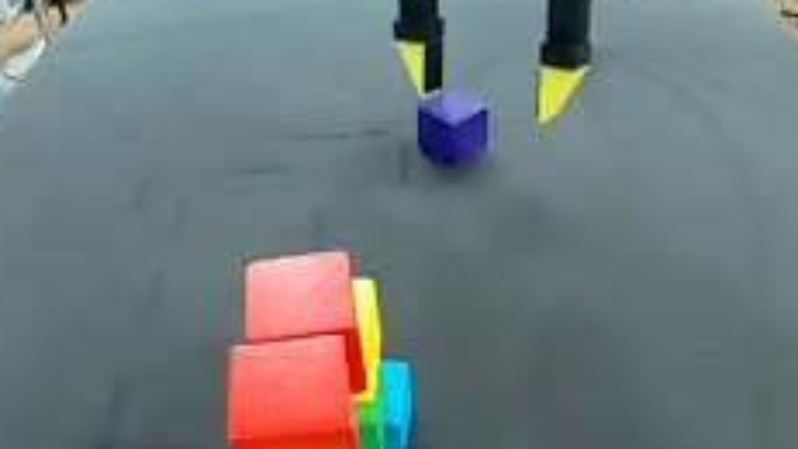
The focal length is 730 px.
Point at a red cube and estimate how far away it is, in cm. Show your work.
Position in the image: (295, 436)
Endpoints: (230, 420), (354, 408)
Size in the image = sqrt((354 - 230)^2 + (420 - 408)^2) = 125 px
True size: about 3.1 cm
Distance from the camera = focal length * true size / size in the image = 730 * 3.1 / 125 = 18.1 cm
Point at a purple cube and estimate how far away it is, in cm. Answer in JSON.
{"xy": [450, 122], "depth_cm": 40.6}
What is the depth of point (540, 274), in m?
0.36
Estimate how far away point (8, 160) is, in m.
0.49
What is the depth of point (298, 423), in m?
0.18
